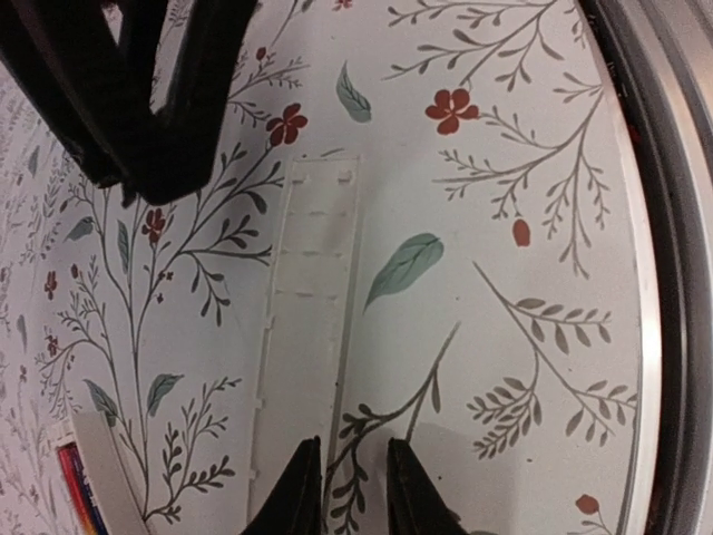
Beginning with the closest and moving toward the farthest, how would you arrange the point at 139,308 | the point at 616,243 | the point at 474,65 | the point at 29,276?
the point at 616,243 < the point at 474,65 < the point at 139,308 < the point at 29,276

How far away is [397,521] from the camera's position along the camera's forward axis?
77 mm

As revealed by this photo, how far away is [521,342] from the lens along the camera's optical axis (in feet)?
0.331

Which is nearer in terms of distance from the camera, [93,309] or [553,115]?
[553,115]

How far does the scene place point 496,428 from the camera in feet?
0.322

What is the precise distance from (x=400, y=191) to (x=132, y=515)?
17.5cm

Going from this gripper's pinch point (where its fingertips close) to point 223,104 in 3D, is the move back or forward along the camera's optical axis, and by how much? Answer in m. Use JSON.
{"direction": "back", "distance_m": 0.023}

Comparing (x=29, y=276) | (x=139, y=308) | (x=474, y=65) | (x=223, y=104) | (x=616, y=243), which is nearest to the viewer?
(x=223, y=104)

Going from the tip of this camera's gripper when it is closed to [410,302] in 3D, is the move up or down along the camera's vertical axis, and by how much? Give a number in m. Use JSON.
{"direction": "up", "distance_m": 0.040}

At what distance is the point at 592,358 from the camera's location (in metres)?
0.093

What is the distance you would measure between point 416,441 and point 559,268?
0.067 m

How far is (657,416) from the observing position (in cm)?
8.4

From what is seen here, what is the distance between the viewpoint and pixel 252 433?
12.0cm

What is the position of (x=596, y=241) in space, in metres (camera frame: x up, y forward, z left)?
(0.006, 0.099, -0.074)

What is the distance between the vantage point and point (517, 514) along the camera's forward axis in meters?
0.090

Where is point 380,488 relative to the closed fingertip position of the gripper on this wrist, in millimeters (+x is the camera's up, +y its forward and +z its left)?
(-19, 10, -8)

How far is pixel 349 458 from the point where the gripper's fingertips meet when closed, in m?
0.018

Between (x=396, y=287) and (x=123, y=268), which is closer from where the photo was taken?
(x=396, y=287)

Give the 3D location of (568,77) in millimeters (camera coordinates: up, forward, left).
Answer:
(66, 110, -77)

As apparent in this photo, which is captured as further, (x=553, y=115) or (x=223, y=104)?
(x=553, y=115)

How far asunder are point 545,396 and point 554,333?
0.018 meters

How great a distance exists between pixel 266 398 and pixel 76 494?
110 millimetres

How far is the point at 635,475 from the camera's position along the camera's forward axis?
0.082m

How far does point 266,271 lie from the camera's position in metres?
0.130

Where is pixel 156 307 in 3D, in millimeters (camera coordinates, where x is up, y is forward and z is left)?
(-19, 143, 82)

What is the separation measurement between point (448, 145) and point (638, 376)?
0.095 m

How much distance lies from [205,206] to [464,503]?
0.464ft
